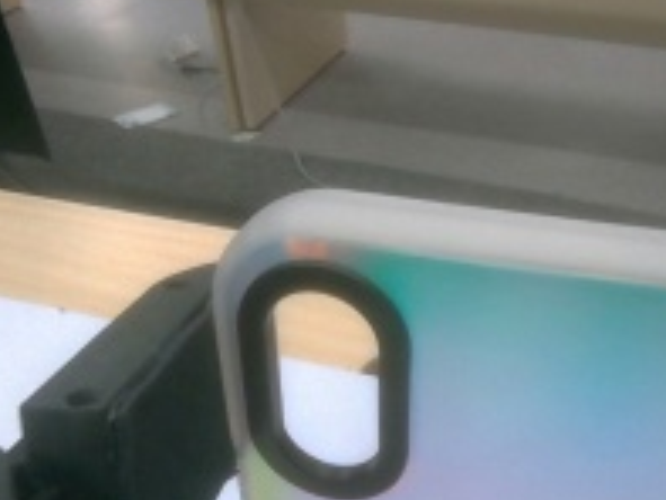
Q: The spot at (28, 35) — depth? Answer in feet.
A: 7.9 feet
Q: Work out how far the spot at (191, 157) is from the camera's viewpoint. Answer in feet.
A: 5.7 feet
Q: Which is at less depth: the spot at (136, 130) or the phone case at (569, 437)?
A: the phone case at (569, 437)
Q: Find the distance between the spot at (42, 207) and the camera. Answer in feet.
A: 1.5 feet
Q: At what distance from the camera does the spot at (201, 488) appear? Answer in feet.
A: 0.3 feet
Q: How distant is the phone case at (569, 437) from the spot at (42, 207)? Answer in feet.
A: 1.4 feet
Q: please estimate depth for the spot at (163, 96)
Answer in feet.
A: 6.6 feet
